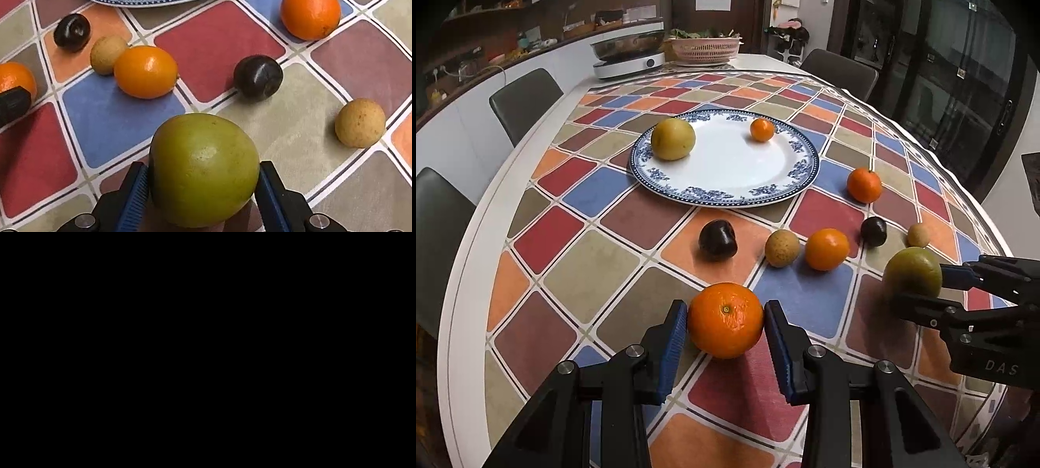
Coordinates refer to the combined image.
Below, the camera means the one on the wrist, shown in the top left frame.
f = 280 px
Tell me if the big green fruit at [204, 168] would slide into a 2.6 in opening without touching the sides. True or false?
True
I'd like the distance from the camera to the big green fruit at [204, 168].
Somewhere near 9.6 cm.
